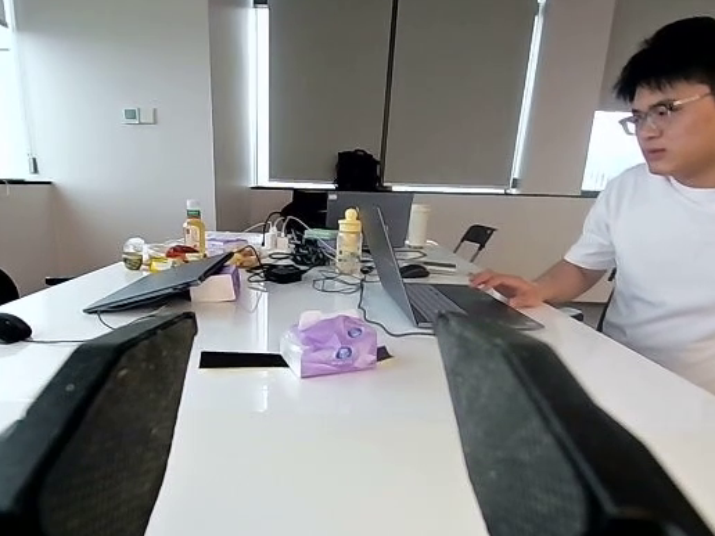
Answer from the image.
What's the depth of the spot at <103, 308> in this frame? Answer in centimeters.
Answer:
75.5 centimeters
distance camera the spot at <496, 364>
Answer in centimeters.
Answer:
7.4 centimeters
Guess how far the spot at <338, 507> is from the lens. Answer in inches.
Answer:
13.0 inches
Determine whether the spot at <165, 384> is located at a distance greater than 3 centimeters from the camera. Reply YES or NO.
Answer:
YES
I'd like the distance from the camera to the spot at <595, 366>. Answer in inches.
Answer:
26.2 inches
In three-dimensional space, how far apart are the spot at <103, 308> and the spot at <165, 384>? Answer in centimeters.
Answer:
80.4 centimeters
